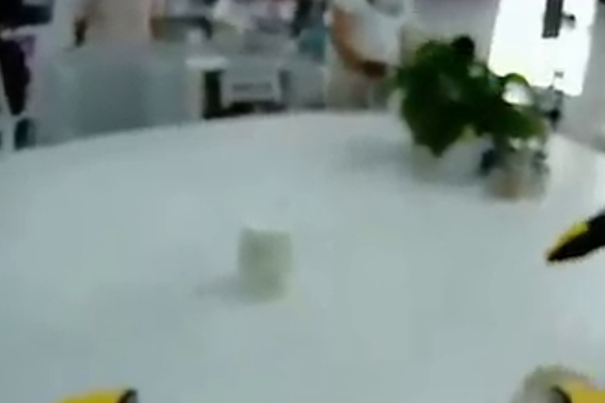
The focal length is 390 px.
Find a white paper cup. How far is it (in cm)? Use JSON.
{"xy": [266, 248], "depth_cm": 40.6}
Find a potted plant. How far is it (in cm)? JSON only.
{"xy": [479, 110], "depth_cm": 75.4}
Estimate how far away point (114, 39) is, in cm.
184.5
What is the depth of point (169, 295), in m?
0.412
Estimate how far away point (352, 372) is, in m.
0.347
